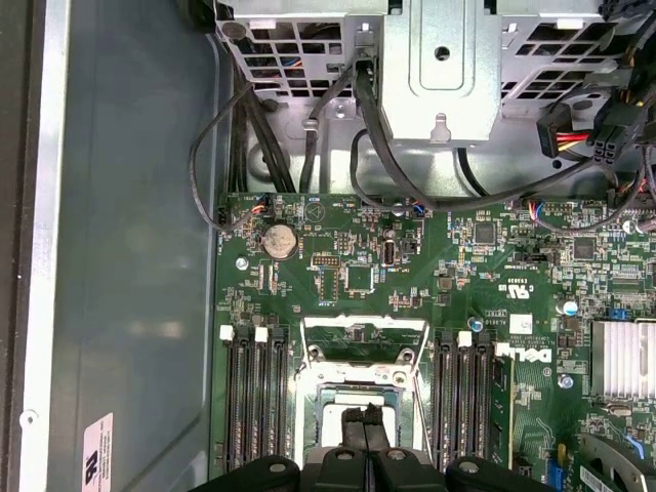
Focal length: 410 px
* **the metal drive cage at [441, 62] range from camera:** 17 centimeters
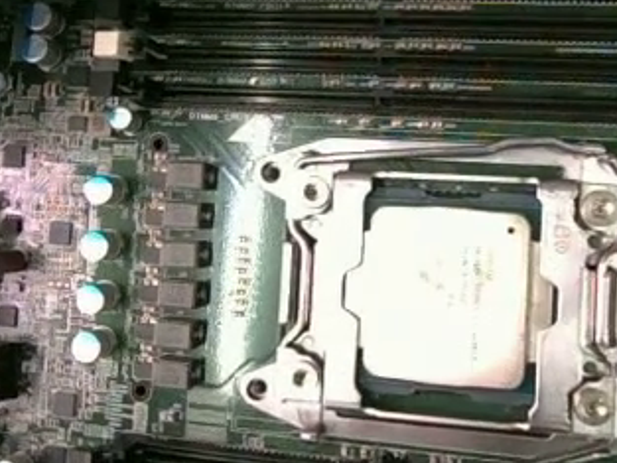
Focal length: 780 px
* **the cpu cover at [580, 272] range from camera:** 18 centimeters
